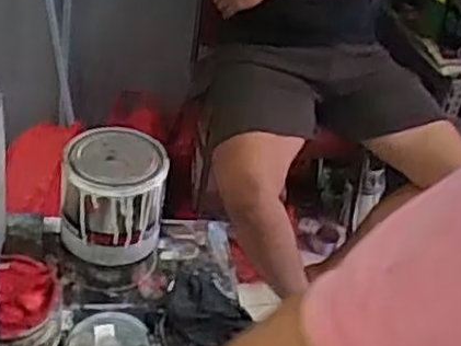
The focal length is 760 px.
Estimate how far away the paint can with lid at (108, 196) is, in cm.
80.5
